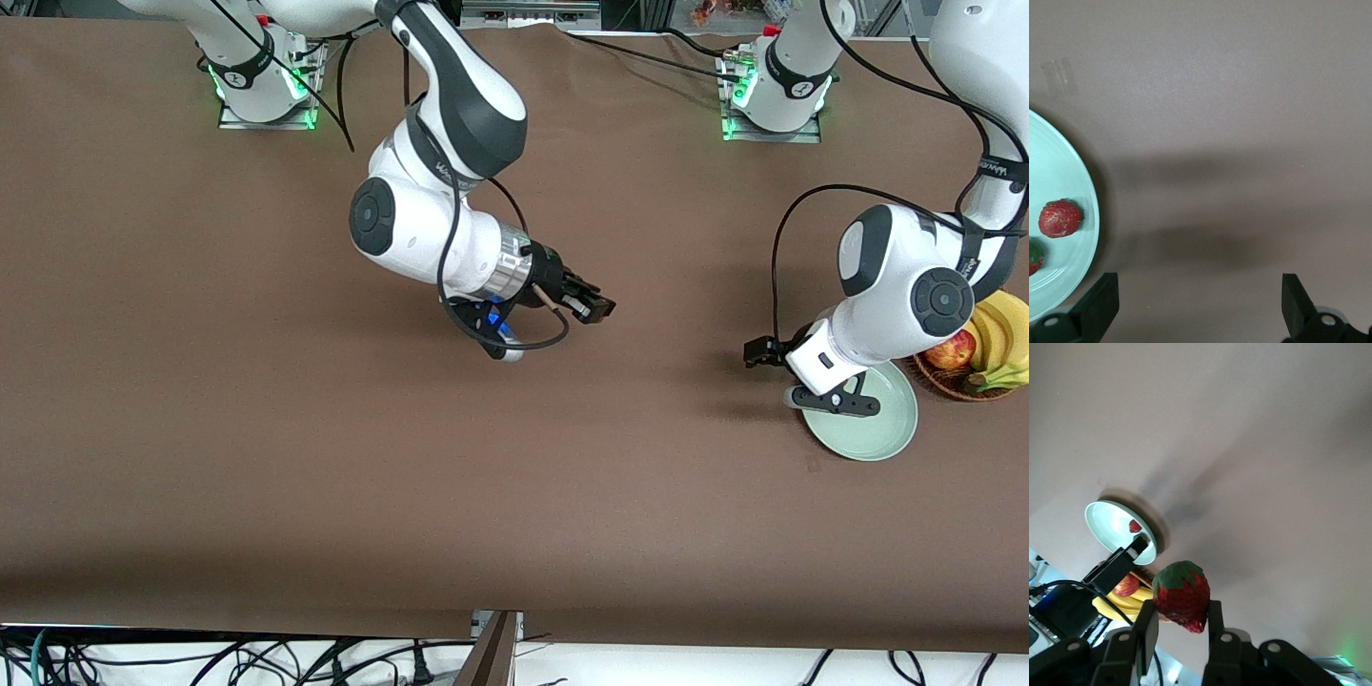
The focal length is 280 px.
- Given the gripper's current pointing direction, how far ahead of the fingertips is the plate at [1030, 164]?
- 68 mm
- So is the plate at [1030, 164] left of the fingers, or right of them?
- left
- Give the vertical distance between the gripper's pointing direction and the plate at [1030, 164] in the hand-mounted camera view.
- up by 65 mm
